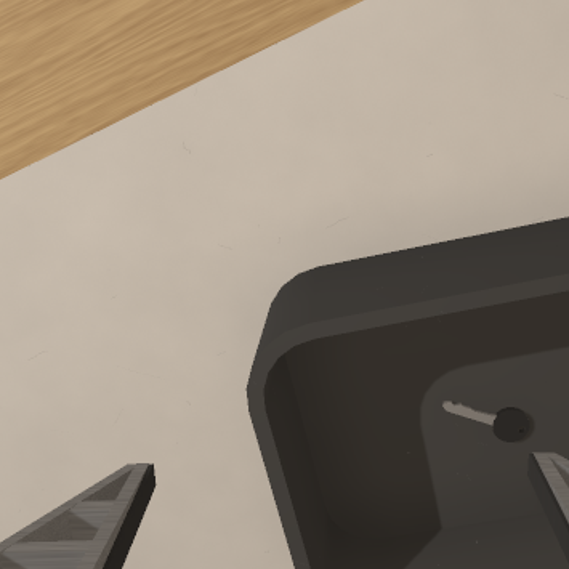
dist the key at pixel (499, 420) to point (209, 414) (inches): 6.1
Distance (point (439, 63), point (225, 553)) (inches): 11.7
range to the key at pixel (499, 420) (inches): 14.2
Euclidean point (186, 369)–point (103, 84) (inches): 5.9
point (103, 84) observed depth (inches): 12.9
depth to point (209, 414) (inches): 15.0
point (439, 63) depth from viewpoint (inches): 12.1
